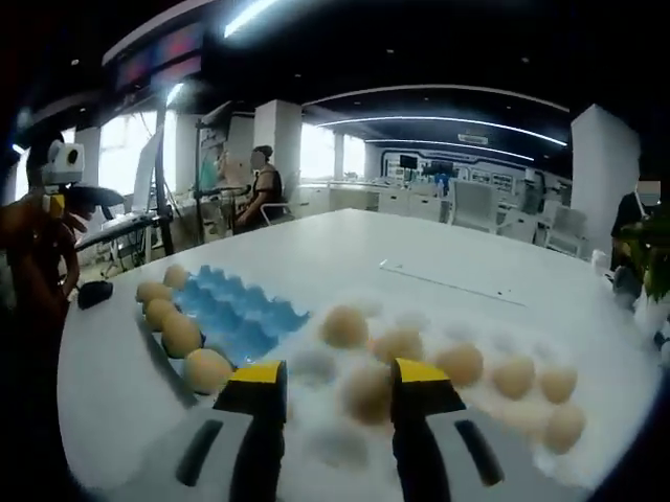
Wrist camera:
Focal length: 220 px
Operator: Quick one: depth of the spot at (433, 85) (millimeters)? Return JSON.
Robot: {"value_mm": 2569}
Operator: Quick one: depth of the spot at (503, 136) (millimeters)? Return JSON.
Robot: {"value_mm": 3988}
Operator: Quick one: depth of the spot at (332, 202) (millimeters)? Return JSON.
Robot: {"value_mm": 3128}
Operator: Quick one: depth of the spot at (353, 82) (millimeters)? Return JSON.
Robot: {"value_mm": 2933}
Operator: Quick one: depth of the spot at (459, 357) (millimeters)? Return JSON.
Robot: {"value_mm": 139}
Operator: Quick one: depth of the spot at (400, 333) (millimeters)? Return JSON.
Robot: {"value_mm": 166}
